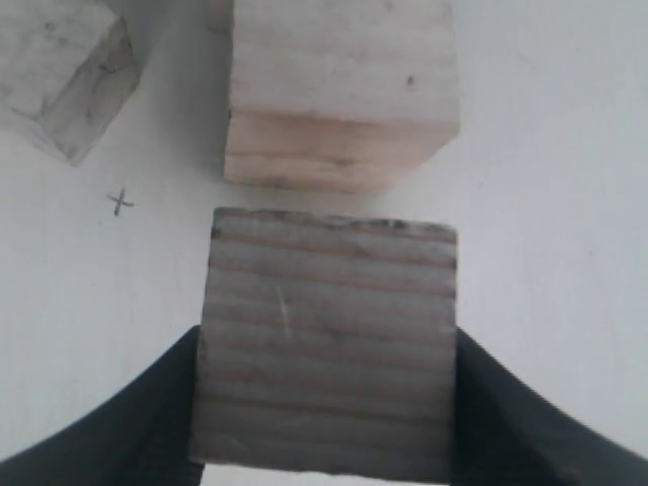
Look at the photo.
Of the spot at (571, 227) and the spot at (311, 416), the camera is farther from the spot at (571, 227).
Seen from the camera, the spot at (198, 102) lies at a depth of 7.1 inches.
As for the spot at (329, 33) and the spot at (319, 443), the farther away is the spot at (329, 33).
The distance separating the spot at (343, 356) and the spot at (311, 416) is roughly 0.5 inches.
